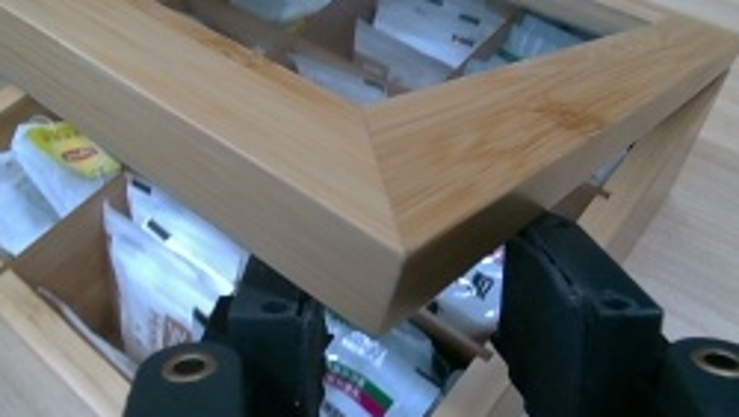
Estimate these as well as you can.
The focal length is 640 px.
Roughly how far is the point at column 601, row 178 from the point at column 471, row 48 in the actual scene? Answer: 3.4 in or so.
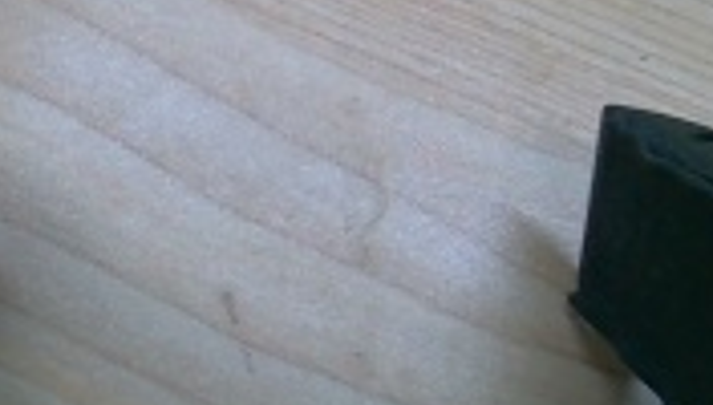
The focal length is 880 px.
Roughly how far is the point at column 577, row 10 from the point at column 686, row 394 in the actual scene? Answer: 2.5 in or so.
